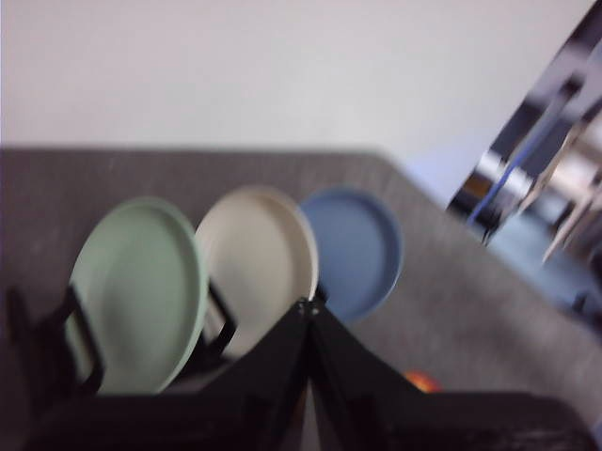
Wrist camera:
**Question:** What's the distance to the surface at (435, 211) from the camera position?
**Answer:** That's 1.027 m.

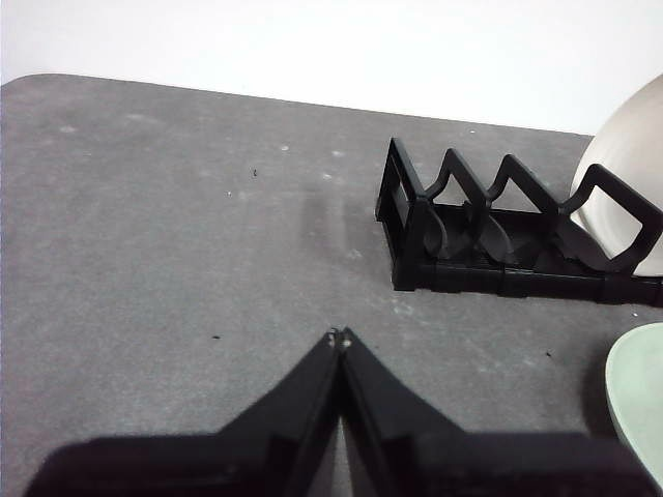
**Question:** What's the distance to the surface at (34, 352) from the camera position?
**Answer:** That's 0.259 m.

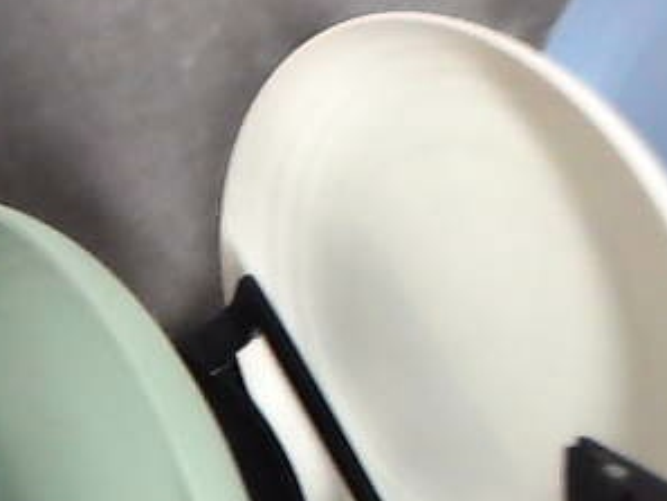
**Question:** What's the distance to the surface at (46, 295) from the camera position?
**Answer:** That's 0.256 m.

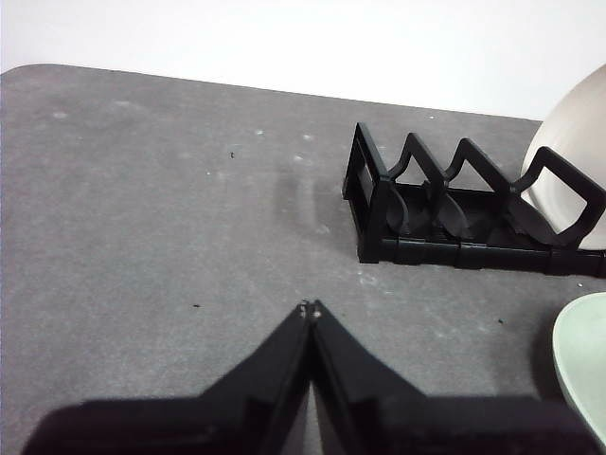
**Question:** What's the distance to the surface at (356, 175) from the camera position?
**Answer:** That's 0.411 m.

